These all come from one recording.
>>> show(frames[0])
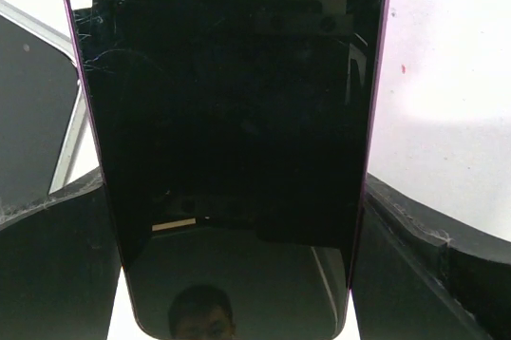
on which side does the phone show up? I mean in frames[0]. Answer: left
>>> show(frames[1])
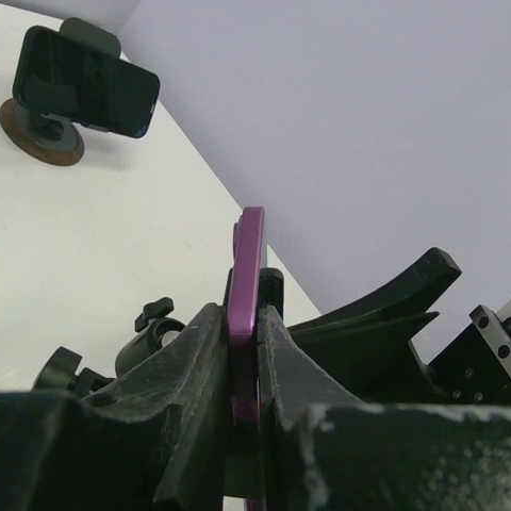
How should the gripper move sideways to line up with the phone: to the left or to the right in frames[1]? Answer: left
